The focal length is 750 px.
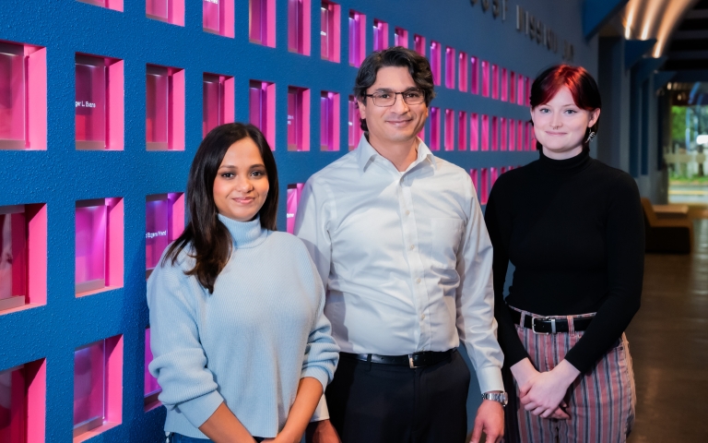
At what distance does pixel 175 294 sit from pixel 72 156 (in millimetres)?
370

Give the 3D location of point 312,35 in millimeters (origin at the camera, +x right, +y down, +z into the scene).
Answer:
(-141, -624, 2533)

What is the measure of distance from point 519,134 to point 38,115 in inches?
180

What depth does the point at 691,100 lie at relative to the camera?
73.5 ft

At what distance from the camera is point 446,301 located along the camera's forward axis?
75.8 inches

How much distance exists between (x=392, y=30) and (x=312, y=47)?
79 centimetres

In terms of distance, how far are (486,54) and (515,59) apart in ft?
2.52

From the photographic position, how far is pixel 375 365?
184 cm

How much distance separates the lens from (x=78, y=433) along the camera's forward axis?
1.66 metres

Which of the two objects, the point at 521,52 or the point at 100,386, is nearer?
the point at 100,386

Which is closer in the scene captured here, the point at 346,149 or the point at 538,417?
the point at 538,417

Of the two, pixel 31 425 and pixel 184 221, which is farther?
pixel 184 221

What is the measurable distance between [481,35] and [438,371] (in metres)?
3.18

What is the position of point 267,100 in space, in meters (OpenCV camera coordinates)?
(-0.27, -0.37, 2.33)

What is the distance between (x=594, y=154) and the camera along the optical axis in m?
9.83

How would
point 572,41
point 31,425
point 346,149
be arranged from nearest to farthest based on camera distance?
1. point 31,425
2. point 346,149
3. point 572,41

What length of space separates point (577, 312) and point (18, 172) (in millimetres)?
1338

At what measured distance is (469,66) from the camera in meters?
4.37

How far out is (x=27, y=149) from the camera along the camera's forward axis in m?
1.46

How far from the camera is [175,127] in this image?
1919mm

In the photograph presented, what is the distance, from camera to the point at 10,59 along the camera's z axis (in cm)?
144

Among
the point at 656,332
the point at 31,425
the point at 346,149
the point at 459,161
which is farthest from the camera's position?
the point at 656,332

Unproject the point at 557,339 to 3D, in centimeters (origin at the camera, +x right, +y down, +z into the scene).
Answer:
(52, 30, 193)
